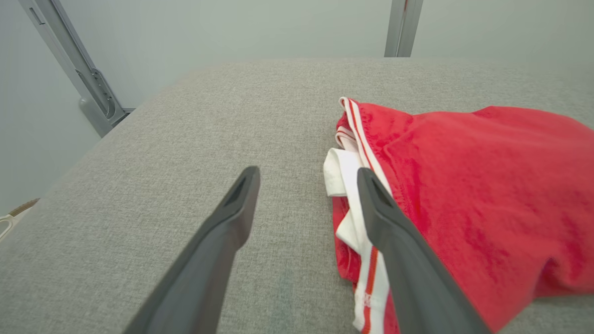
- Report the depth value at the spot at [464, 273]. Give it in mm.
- 120 millimeters
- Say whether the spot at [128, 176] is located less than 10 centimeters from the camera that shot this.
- No
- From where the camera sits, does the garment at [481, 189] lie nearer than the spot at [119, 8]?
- Yes
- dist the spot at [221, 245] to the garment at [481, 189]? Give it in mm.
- 144 millimeters
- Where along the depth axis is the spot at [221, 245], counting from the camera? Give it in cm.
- 7.1 centimeters
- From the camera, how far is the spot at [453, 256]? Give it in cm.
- 12.5 centimeters
